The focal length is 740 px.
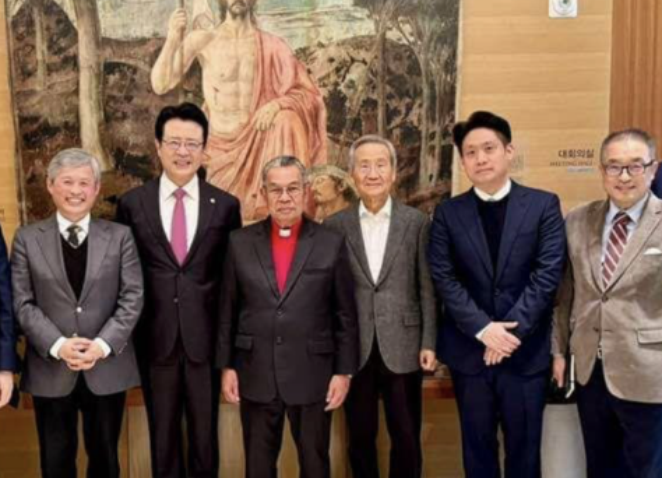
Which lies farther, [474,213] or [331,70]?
[331,70]

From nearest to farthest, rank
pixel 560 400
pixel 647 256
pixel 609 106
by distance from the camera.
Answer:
1. pixel 647 256
2. pixel 560 400
3. pixel 609 106

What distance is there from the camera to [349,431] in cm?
355

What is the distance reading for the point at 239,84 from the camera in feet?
12.6

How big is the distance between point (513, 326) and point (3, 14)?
293 centimetres

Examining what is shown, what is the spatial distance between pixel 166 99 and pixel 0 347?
5.02 feet

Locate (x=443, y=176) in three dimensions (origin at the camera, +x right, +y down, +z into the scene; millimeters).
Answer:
(600, -334, 4055)

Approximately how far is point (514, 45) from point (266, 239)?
5.92 feet

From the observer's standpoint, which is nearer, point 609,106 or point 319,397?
point 319,397

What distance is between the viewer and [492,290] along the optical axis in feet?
10.8

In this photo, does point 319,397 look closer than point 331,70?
Yes

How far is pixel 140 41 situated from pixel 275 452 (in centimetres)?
218

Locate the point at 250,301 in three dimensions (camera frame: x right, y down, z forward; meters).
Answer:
(-0.36, 0.28, 3.25)

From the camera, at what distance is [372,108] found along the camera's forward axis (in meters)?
3.97

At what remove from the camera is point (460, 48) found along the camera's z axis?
400 centimetres

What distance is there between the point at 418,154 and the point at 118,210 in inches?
63.8

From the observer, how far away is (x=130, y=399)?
12.3 feet

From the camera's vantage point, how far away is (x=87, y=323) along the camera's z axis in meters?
3.09

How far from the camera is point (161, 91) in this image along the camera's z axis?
3.81 m

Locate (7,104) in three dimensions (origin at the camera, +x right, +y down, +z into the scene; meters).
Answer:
(-1.69, -0.71, 3.73)

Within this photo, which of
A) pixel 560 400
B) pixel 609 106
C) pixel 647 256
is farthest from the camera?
pixel 609 106

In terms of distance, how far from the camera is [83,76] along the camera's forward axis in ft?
12.3

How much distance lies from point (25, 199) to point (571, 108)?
295 cm
